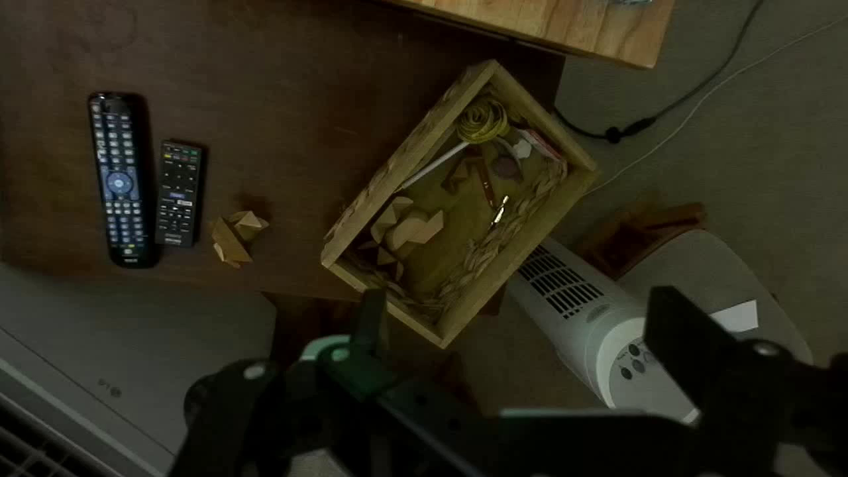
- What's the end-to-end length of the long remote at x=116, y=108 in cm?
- 21.0 centimeters
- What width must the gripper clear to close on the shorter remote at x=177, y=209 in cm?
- 4.6 centimeters
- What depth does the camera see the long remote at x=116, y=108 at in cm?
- 55.0 centimeters
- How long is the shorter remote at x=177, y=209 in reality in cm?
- 12.8 centimeters
